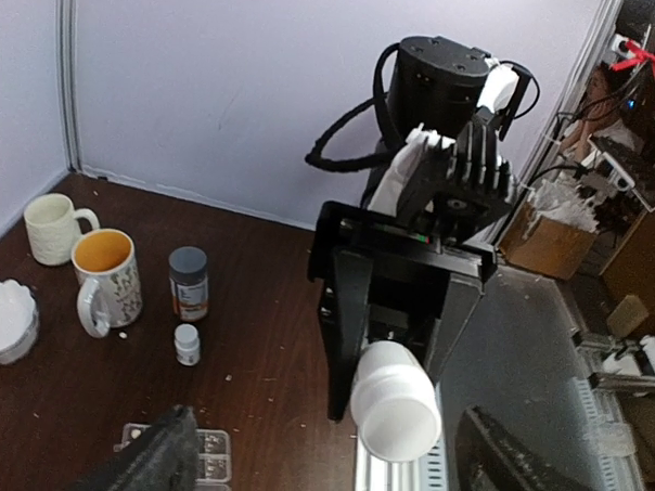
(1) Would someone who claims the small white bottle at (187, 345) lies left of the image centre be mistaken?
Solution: no
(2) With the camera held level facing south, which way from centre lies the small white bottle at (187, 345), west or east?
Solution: east
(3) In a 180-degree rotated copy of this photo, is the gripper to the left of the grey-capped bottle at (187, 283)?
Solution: yes
